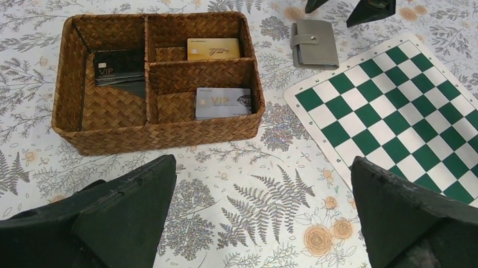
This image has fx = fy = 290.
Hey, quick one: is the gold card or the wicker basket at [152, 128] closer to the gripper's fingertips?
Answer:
the wicker basket
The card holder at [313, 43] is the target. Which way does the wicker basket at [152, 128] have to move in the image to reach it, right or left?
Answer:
right
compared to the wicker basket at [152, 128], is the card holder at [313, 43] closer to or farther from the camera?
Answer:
farther
